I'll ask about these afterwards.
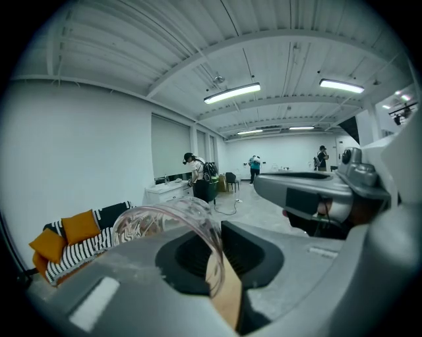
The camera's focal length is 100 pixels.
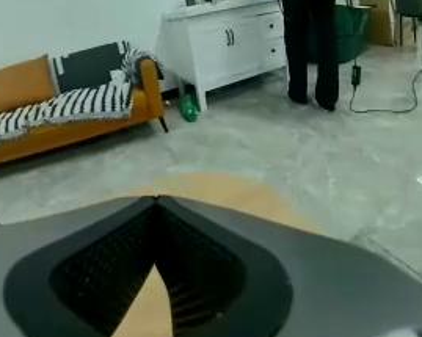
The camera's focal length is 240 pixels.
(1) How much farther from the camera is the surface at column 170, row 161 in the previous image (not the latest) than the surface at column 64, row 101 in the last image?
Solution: 4.1ft
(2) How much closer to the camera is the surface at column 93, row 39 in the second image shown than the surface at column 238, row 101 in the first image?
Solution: 2.7ft
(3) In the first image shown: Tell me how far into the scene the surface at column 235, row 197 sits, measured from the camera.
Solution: About 10.0ft
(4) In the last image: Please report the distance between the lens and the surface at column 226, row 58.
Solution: About 5.4ft
